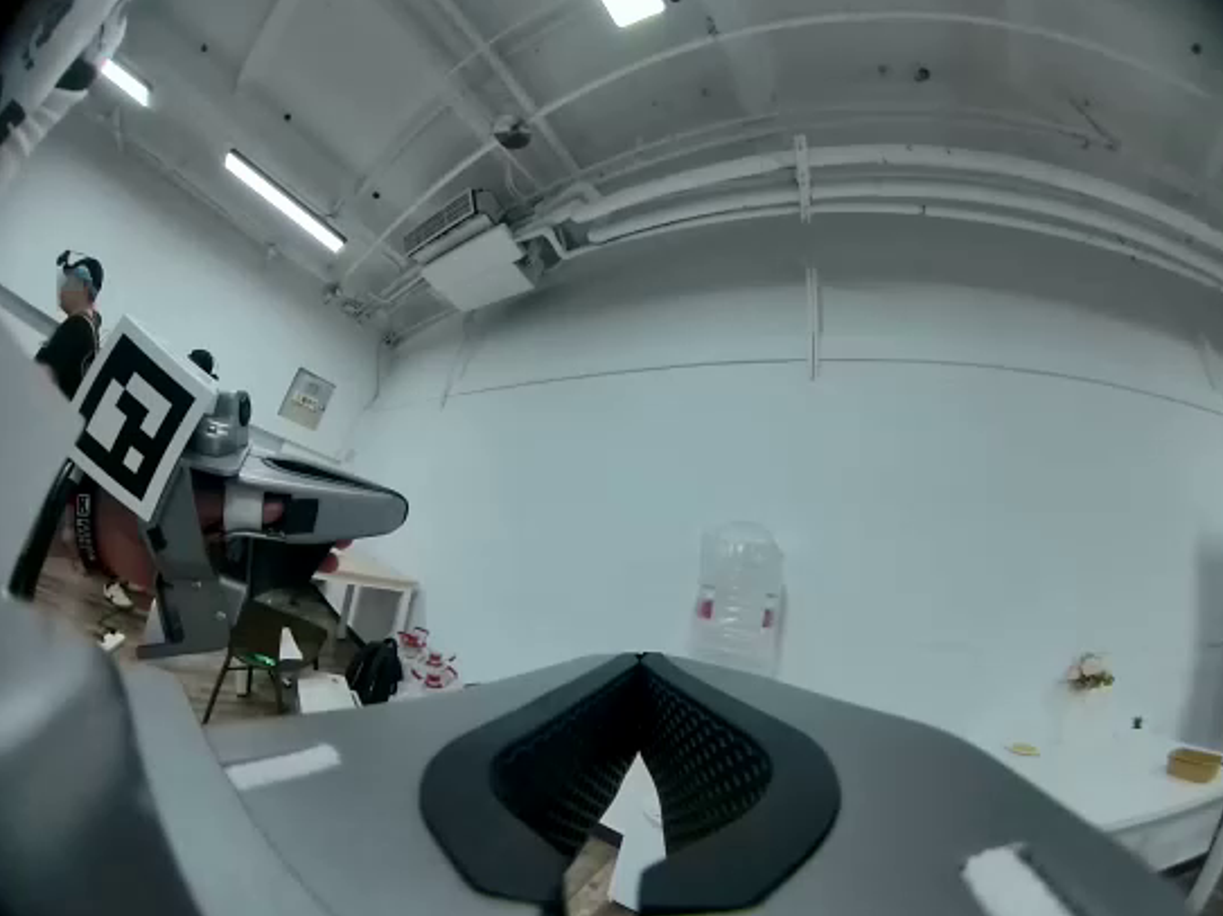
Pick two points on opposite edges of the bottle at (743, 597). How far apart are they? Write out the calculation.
Real size ~ 23.7 cm
Edge pixels: (697, 593), (778, 601)
Size in pixels = sqrt((778 - 697)**2 + (601 - 593)**2) = 81 px
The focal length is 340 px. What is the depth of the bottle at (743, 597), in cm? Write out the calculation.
Depth = focal length * real size / size in pixels = 340 * 23.7 / 81 = 99.5 cm
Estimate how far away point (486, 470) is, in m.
1.893
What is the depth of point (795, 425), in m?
1.243
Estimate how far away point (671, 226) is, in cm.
143.3
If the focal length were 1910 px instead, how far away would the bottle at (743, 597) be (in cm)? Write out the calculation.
Depth = focal length * real size / size in pixels = 1910 * 23.7 / 81 = 558.9 cm
